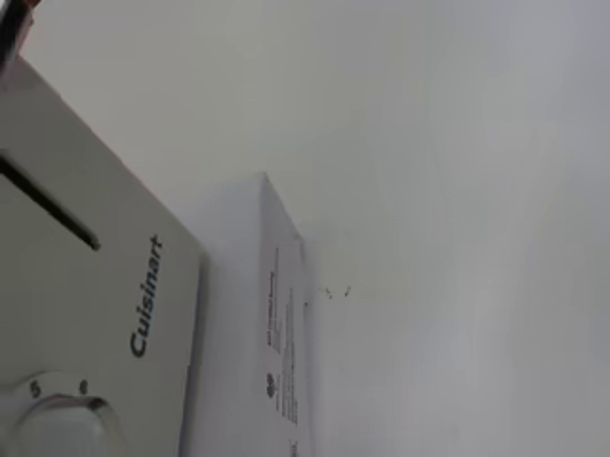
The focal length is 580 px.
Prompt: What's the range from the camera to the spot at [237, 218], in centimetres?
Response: about 25.3 centimetres

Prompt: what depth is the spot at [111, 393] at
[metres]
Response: about 0.164 metres

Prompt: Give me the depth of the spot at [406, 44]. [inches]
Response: about 14.4 inches

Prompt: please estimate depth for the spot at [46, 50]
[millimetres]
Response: about 502 millimetres

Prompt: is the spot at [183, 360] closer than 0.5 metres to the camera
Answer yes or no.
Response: yes

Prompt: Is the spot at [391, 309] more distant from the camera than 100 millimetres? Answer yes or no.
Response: yes

